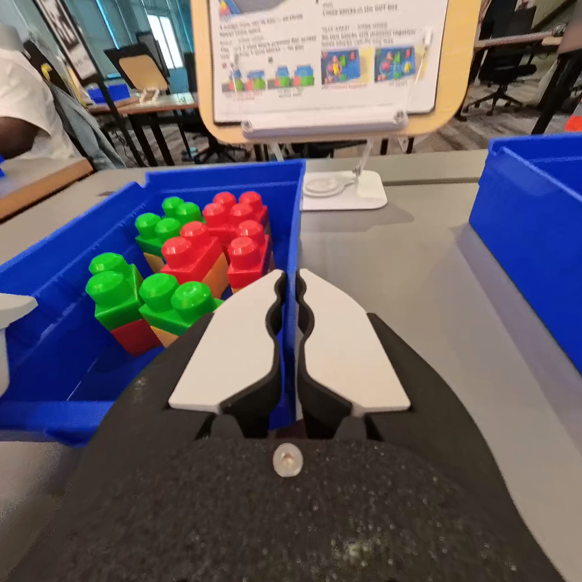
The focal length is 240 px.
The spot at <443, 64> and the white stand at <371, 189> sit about 7.3 inches from each other.
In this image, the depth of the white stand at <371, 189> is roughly 17.8 inches.
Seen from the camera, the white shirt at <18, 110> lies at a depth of 31.8 inches.
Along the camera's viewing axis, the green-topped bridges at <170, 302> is 7.3 inches out.
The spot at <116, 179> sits 24.9 inches from the camera.
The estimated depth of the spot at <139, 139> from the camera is 99.5 inches.
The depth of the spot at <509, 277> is 10.6 inches.
